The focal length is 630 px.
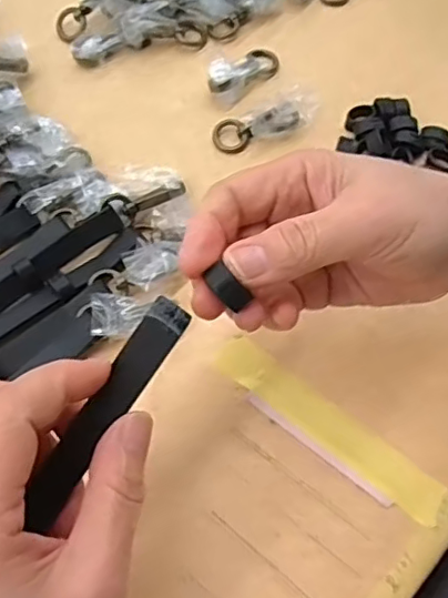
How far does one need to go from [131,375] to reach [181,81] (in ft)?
0.884

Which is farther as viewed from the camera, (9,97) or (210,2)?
(210,2)

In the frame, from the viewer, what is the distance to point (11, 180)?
0.389 meters

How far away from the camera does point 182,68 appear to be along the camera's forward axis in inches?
17.48

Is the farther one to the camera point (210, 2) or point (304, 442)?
point (210, 2)

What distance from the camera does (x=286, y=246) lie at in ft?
0.817

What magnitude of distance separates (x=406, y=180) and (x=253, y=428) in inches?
5.95

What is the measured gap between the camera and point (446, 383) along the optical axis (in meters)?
0.347

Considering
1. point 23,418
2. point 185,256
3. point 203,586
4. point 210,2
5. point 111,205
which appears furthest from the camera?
point 210,2

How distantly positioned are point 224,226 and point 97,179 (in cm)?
15.2

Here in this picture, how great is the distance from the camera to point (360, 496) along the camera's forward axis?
1.042 ft

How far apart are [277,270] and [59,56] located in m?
0.288

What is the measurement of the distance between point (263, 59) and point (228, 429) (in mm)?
262

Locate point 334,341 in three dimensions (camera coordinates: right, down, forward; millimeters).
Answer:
(63, 24, 358)

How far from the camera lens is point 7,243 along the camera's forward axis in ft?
1.259

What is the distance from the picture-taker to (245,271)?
0.248m

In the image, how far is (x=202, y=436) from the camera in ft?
1.099

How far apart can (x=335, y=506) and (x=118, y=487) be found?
139 mm

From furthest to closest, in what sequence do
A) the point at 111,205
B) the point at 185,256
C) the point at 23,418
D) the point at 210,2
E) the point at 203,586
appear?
the point at 210,2
the point at 111,205
the point at 203,586
the point at 185,256
the point at 23,418

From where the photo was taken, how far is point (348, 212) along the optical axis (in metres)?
0.252

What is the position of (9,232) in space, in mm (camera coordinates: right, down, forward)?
(-131, -40, 383)

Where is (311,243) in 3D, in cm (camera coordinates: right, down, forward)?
(3.4, -2.2, 25.0)
